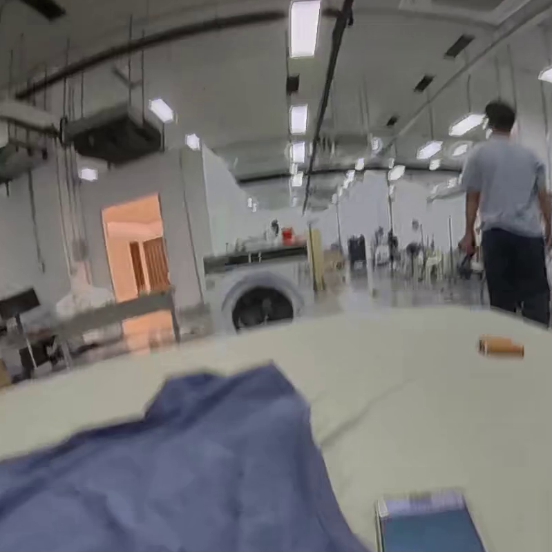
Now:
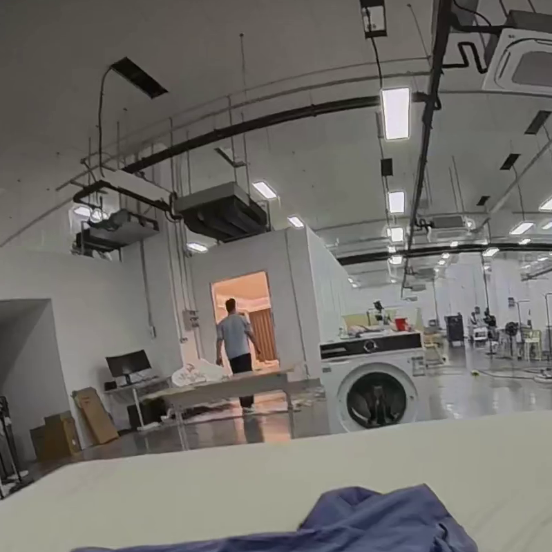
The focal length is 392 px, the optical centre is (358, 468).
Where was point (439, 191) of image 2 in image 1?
[345, 110]
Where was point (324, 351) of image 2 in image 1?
[207, 266]
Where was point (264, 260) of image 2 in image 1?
[157, 182]
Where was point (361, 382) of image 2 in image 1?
[247, 296]
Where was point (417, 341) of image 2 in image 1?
[304, 252]
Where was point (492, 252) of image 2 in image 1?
[398, 174]
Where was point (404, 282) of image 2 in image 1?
[305, 203]
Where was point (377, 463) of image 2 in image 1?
[236, 354]
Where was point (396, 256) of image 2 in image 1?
[298, 177]
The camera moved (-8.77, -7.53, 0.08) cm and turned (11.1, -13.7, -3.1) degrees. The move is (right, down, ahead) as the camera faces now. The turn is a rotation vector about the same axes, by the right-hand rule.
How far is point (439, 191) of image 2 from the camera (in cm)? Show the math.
Same point in image 1: (345, 110)
Lens distortion: too large to triangulate
Depth by eye ~ 730.5 cm
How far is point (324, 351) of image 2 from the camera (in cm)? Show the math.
Same point in image 1: (207, 266)
Lens distortion: too large to triangulate
Depth by eye ~ 217.8 cm
